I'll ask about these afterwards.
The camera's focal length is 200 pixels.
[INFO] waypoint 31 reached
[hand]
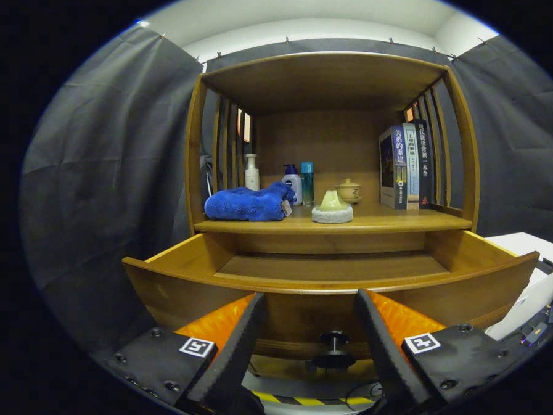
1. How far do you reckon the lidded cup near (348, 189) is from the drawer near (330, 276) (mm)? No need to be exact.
306 millimeters
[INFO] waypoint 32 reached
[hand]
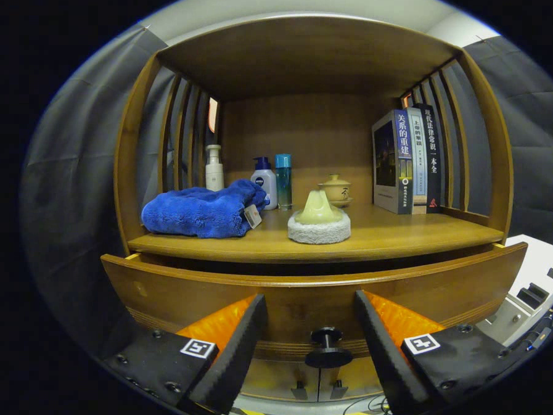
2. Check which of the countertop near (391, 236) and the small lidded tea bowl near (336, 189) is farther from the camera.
The small lidded tea bowl
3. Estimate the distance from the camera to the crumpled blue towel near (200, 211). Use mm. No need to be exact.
250 millimeters
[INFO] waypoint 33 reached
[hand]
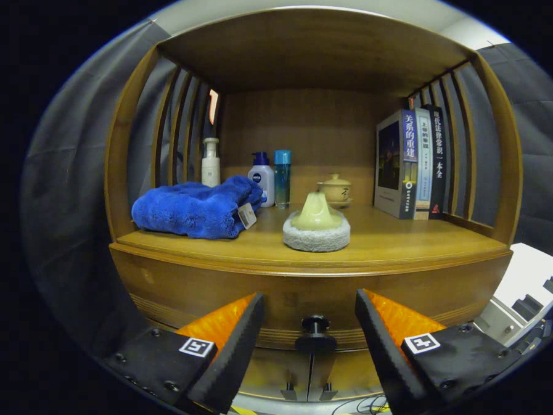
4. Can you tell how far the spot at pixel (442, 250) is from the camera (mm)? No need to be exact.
172 millimeters
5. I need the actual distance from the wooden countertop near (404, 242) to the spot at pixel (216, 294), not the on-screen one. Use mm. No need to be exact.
231 millimeters
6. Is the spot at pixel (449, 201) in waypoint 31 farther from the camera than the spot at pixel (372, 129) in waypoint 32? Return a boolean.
False
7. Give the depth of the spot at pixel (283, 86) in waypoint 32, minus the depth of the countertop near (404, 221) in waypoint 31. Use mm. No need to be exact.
152 millimeters
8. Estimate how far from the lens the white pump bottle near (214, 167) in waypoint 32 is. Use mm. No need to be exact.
480 millimeters
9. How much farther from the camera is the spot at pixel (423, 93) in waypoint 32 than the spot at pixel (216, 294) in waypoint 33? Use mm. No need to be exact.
125 millimeters
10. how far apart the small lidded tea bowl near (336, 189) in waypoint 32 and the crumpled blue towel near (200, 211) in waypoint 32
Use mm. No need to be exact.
311 millimeters
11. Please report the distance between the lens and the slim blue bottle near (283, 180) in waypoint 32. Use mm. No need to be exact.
476 millimeters
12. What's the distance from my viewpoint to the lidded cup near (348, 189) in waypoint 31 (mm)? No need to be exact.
560 millimeters
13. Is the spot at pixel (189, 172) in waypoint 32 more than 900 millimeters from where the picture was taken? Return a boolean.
False
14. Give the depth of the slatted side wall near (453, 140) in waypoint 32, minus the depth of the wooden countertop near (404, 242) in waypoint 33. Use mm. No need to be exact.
44 millimeters
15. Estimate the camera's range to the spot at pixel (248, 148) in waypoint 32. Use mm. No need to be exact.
560 millimeters
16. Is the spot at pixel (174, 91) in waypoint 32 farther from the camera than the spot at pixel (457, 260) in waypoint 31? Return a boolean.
True
